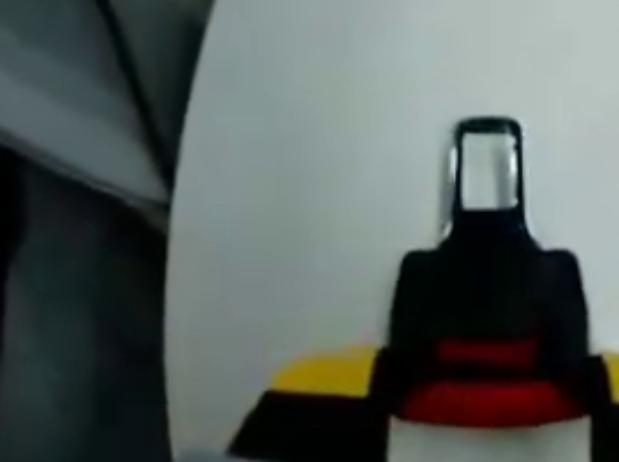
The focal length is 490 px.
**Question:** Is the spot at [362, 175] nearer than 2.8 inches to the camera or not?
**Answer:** no

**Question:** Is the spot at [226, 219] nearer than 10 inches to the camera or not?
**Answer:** yes

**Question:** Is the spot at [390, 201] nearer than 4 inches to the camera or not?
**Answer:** no

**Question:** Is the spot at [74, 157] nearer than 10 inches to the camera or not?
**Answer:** yes

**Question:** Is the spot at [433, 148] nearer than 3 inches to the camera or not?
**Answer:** no

